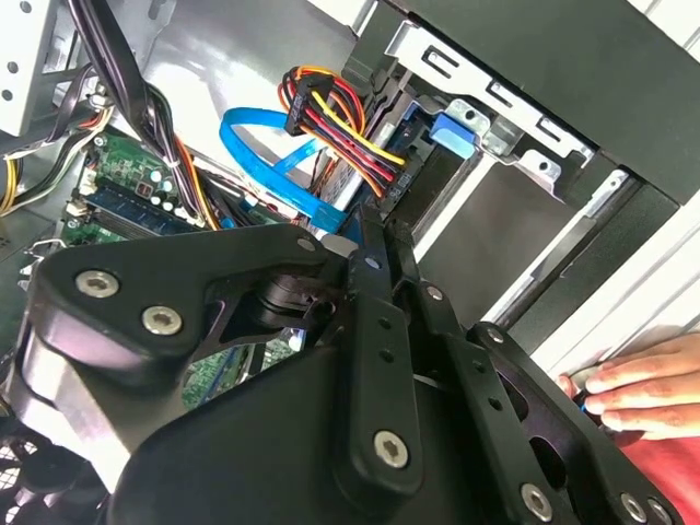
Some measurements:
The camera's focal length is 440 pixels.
Has the spot at pixel (592, 496) got more than 3.9 centimeters of space between it and the camera?
=> Yes
What is the Euclidean distance between the disk at (451, 131) and the spot at pixel (415, 501), in cm?
=> roughly 12.4 centimeters
The spot at pixel (230, 440) or the spot at pixel (641, 228), farther from camera?
=> That would be the spot at pixel (641, 228).
How much more remote from the camera is the spot at pixel (586, 199) than the spot at pixel (415, 501), in cm?
=> 9.2 centimeters.
How far apart are the spot at pixel (586, 199) and the spot at pixel (230, 440) in real space, point to point, in cm?
=> Somewhere around 15.2 centimeters.
Is the disk at (451, 131) less than 10 centimeters from the camera?
=> No
What's the z-distance of the spot at pixel (279, 433) from the camera, in cm?
=> About 6.8 centimeters from the camera.
